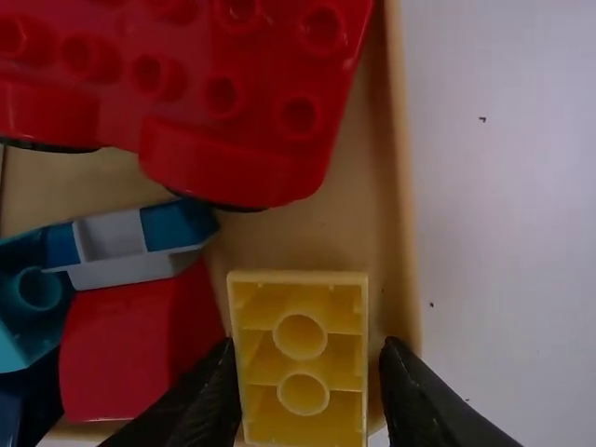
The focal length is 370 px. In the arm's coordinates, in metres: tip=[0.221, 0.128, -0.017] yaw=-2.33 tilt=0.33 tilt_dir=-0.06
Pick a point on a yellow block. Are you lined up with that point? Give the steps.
Yellow block: at (346, 349)
Where the gripper would land: (307, 358)
Error right in the picture: about 0.011 m
Error up in the picture: about 0.006 m
Picture right, in the arm's axes = (cos(yaw), sin(yaw)) = (cos(-2.33), sin(-2.33)) = (-0.688, -0.725)
Picture up, in the arm's axes = (-sin(yaw), cos(yaw)) = (0.725, -0.688)
Move = error right * picture right + error up * picture up = 0.011 * (-0.688, -0.725) + 0.006 * (0.725, -0.688) = (-0.003, -0.012) m
New position = tip + move = (0.221, 0.128) + (-0.003, -0.012) = (0.218, 0.116) m
Length of the move = sqrt((-0.003)^2 + (-0.012)^2) = 0.012 m
Lined up (within 0.02 m)? 0.012 < 0.02, so yes
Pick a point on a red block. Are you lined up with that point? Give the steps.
Red block: at (116, 345)
Where the gripper would land: (307, 358)
Error right in the picture: about -0.045 m
Error up in the picture: about 0.007 m
Picture right, in the arm's axes = (cos(yaw), sin(yaw)) = (cos(-2.33), sin(-2.33)) = (-0.688, -0.725)
Picture up, in the arm's axes = (-sin(yaw), cos(yaw)) = (0.725, -0.688)
Move = error right * picture right + error up * picture up = -0.045 * (-0.688, -0.725) + 0.007 * (0.725, -0.688) = (0.036, 0.028) m
New position = tip + move = (0.221, 0.128) + (0.036, 0.028) = (0.257, 0.156) m
Length of the move = sqrt(0.036^2 + 0.028^2) = 0.046 m
Lined up (within 0.02 m)? 0.046 >= 0.02, so no
